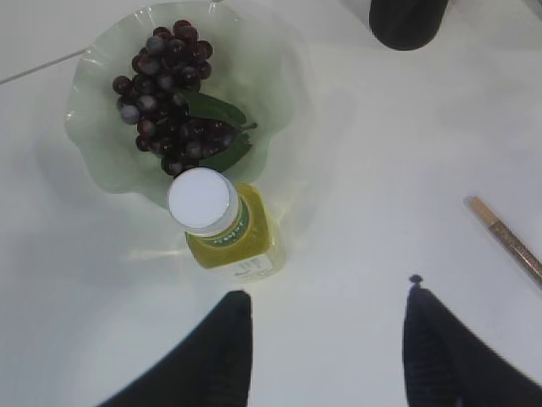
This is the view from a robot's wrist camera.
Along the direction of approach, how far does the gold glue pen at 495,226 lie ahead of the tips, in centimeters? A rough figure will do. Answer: 34 centimeters
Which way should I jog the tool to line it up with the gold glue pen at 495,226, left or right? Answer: right
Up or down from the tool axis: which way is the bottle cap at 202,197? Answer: down
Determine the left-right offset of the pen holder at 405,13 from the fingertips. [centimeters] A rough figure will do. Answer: right by 8 centimeters
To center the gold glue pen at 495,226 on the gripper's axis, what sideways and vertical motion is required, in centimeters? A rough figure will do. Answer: right by 17 centimeters, down by 13 centimeters
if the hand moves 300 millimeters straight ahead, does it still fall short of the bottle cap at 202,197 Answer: no
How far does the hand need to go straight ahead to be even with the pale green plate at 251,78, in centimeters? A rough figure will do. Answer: 43 centimeters
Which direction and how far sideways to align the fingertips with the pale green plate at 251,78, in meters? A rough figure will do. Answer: left by 0.08 meters
